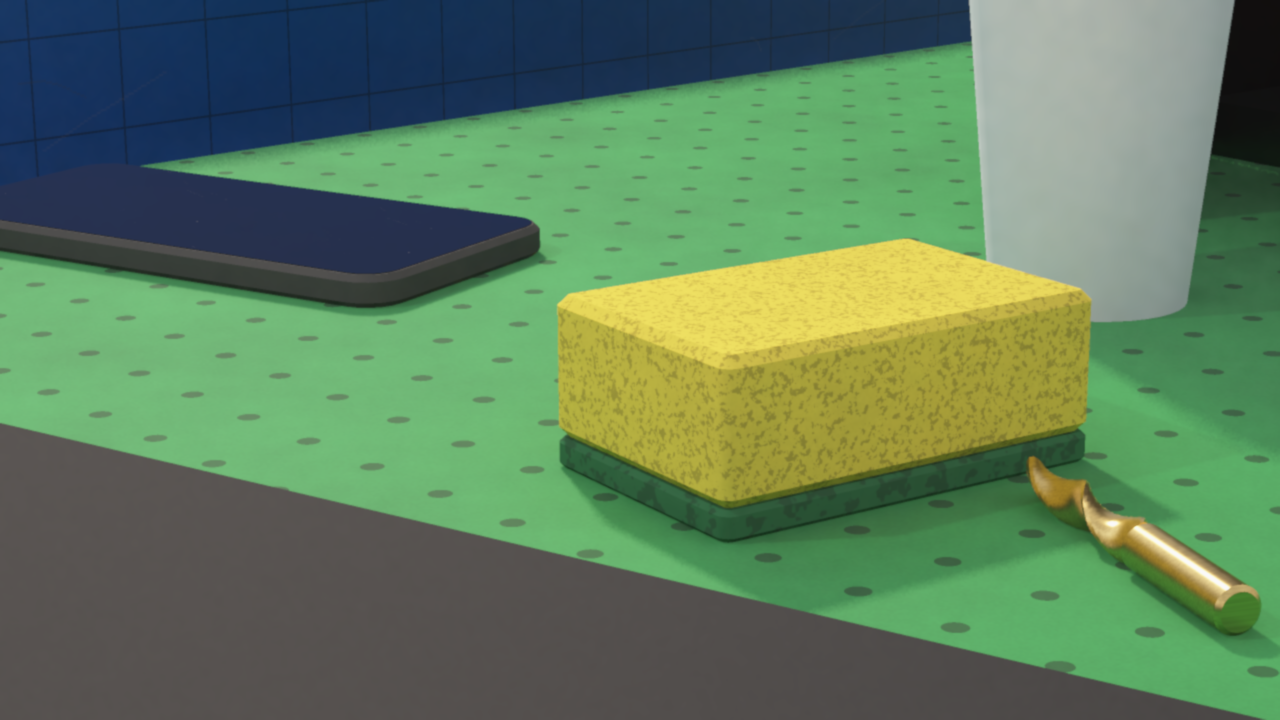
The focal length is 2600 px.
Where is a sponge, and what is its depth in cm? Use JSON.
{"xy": [820, 384], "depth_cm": 45.4}
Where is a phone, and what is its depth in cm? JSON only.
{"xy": [257, 234], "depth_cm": 64.8}
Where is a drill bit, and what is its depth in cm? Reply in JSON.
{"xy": [1151, 553], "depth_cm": 42.6}
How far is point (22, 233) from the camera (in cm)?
66.0
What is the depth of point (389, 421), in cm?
52.2
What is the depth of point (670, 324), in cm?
46.3
